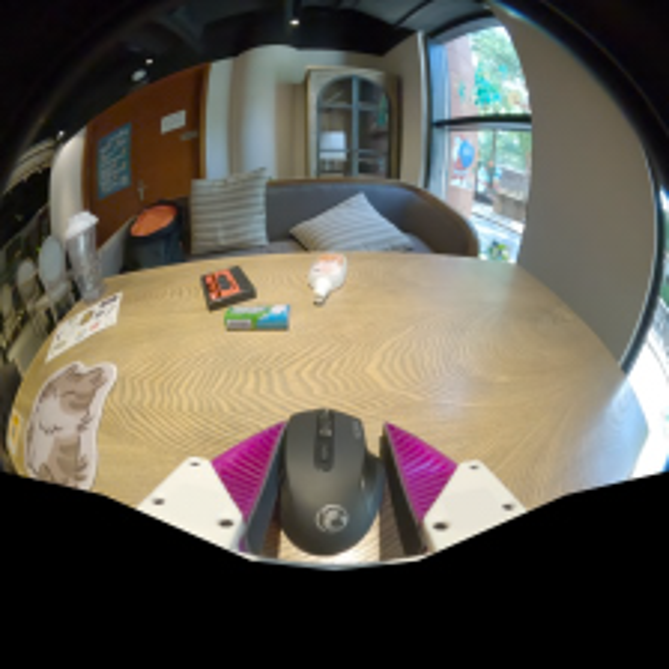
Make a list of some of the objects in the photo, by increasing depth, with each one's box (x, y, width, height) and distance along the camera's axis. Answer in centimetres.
- green and blue box: [224, 305, 66, 27], 32.0 cm
- black and orange box: [200, 266, 57, 45], 38.9 cm
- white plastic bottle: [308, 254, 38, 51], 42.6 cm
- striped pillow: [290, 194, 122, 57], 114.6 cm
- striped pillow: [191, 167, 78, 87], 114.9 cm
- gray sofa: [99, 179, 379, 99], 120.0 cm

